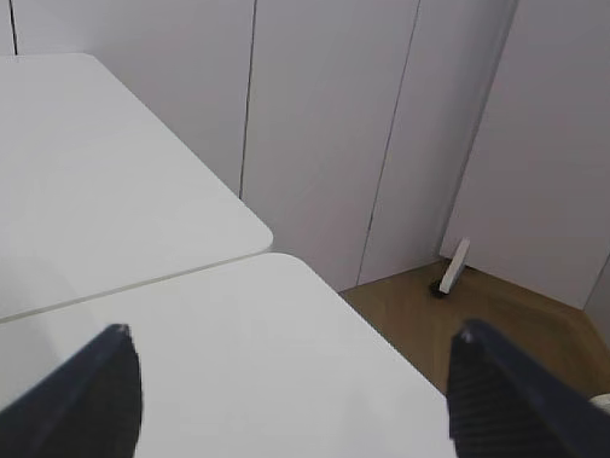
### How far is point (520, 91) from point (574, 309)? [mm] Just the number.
650

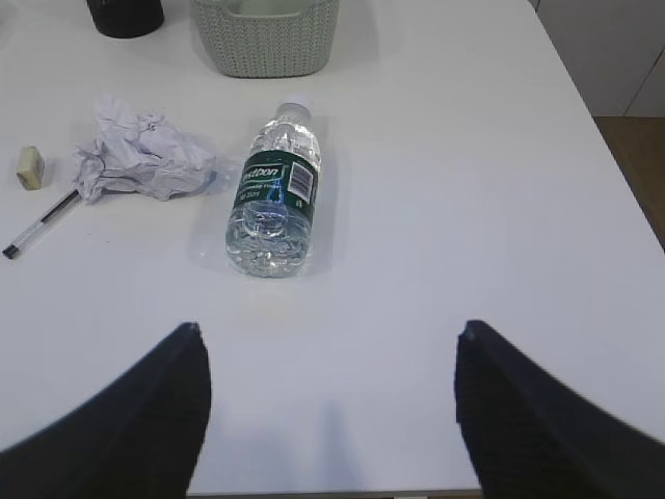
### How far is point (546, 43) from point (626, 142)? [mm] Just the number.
1070

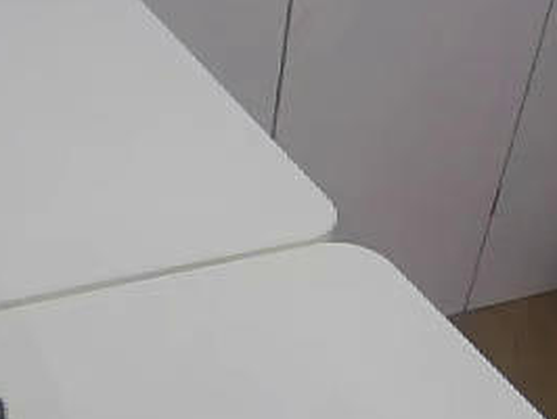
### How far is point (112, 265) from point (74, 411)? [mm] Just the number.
99

